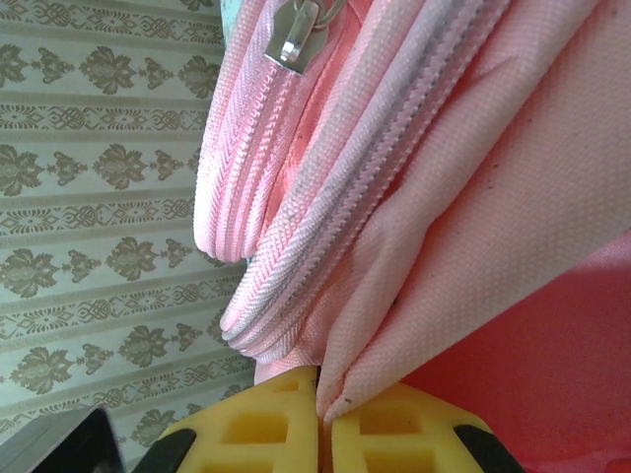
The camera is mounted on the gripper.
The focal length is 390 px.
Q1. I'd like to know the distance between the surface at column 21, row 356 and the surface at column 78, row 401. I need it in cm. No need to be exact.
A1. 10 cm.

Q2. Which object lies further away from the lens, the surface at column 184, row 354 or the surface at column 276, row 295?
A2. The surface at column 184, row 354.

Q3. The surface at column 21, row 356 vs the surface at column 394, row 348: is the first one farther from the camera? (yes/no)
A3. Yes.

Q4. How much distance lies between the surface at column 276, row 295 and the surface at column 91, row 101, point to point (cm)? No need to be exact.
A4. 61 cm.

